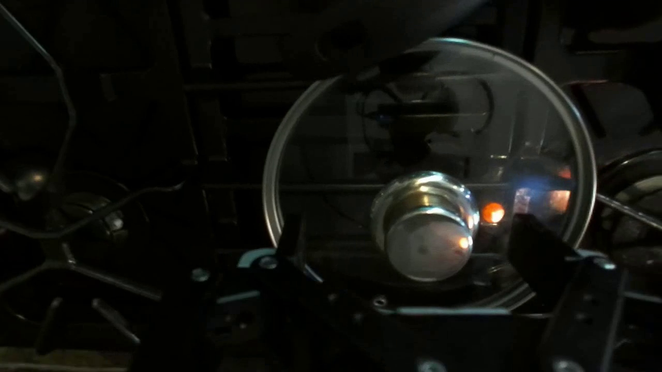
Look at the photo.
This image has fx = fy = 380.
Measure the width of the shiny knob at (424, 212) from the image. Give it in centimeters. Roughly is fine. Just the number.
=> 6
